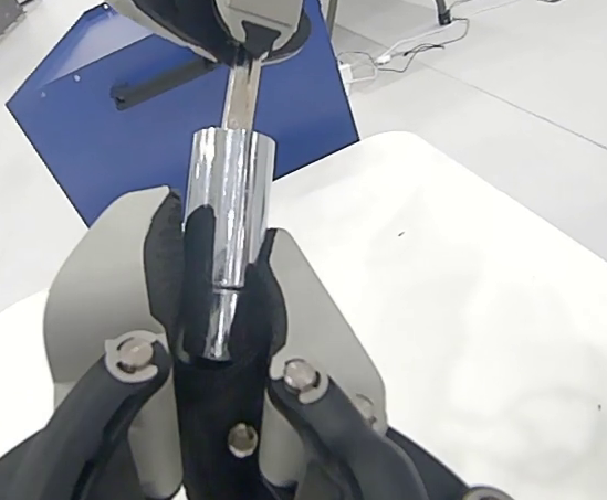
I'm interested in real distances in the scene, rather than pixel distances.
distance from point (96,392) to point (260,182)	0.060 metres
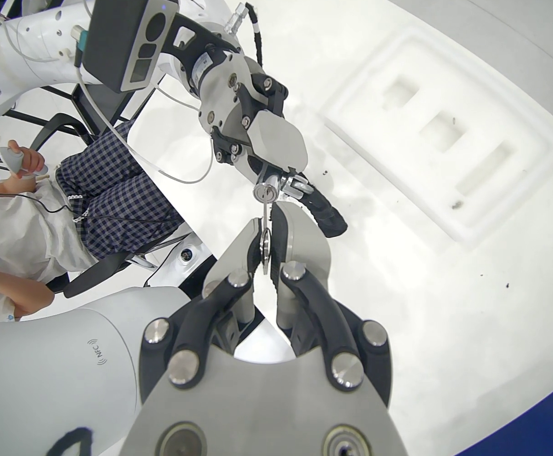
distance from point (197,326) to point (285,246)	0.048 metres
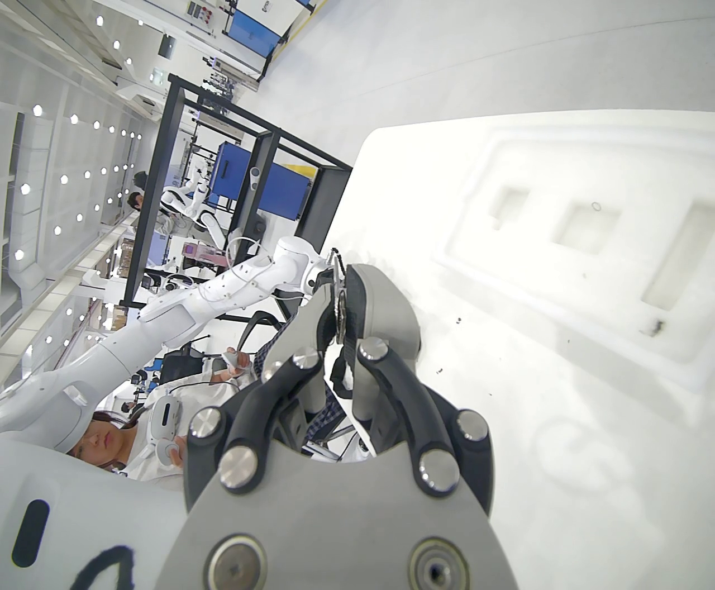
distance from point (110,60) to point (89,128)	1.214 metres
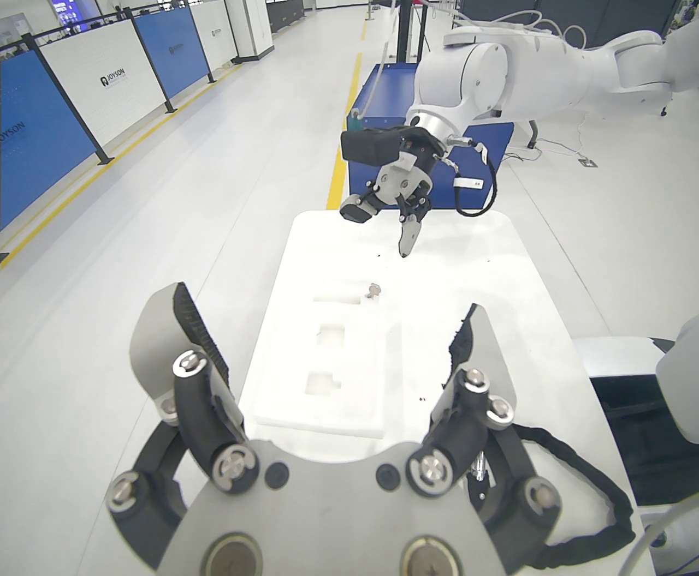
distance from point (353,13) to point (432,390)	9.140 metres
